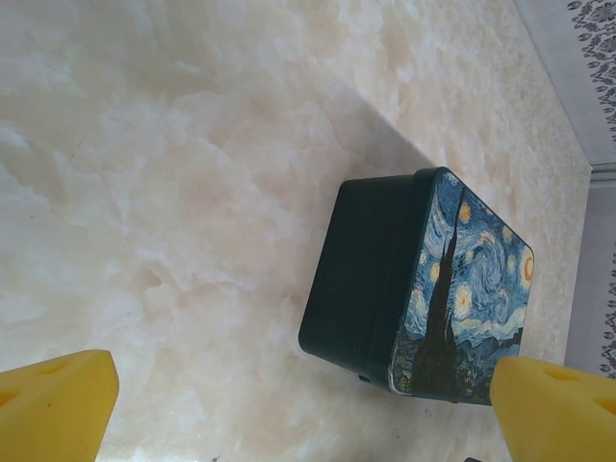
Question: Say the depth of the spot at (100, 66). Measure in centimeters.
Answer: approximately 16.5 cm

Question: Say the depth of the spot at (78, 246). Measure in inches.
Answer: approximately 6.4 in

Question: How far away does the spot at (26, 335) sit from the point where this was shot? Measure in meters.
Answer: approximately 0.151 m

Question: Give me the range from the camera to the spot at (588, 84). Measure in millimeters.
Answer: approximately 593 mm

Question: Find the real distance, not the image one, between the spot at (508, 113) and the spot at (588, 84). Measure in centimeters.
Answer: approximately 25.7 cm

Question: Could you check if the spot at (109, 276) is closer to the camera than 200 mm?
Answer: yes

